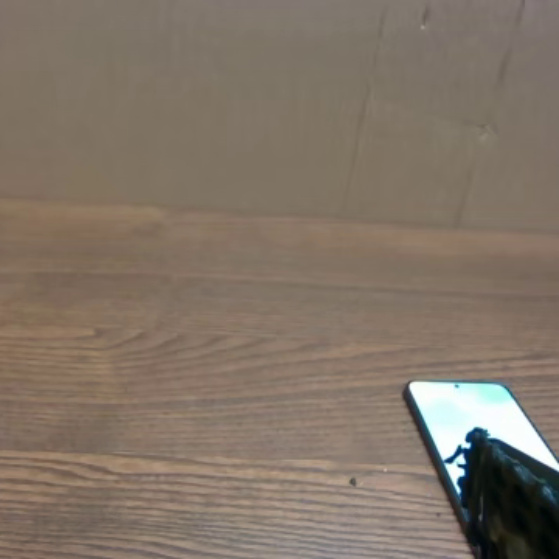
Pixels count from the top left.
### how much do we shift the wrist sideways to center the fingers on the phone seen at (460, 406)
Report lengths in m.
right 0.16 m

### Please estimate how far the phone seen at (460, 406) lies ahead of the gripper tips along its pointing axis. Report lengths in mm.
roughly 198 mm

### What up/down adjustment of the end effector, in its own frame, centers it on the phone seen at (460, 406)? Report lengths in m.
down 0.15 m

